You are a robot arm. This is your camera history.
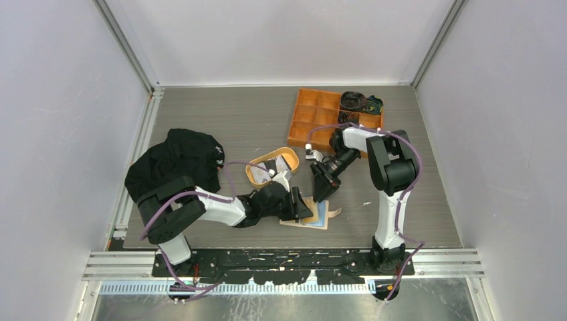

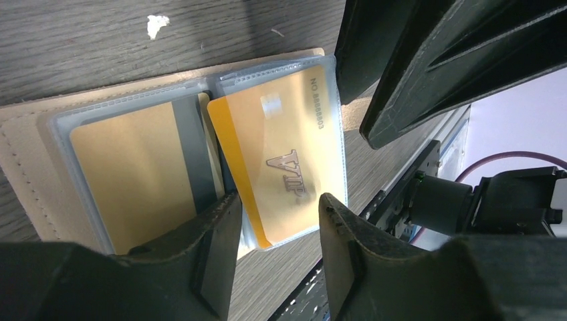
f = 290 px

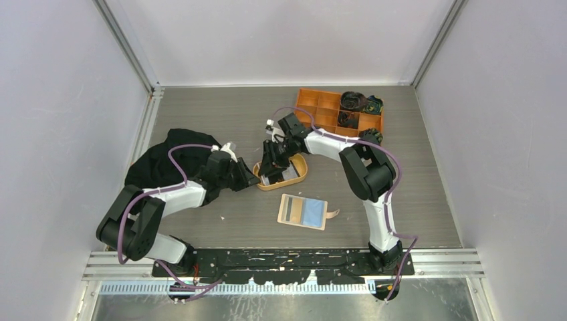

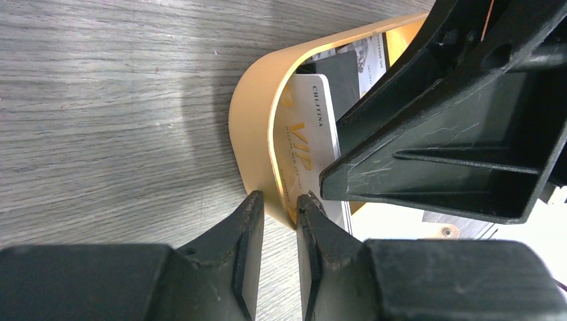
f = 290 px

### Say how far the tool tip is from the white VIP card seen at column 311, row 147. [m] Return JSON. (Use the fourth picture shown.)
{"result_m": 0.031}

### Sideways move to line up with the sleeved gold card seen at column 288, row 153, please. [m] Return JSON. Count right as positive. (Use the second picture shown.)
{"right_m": 0.005}

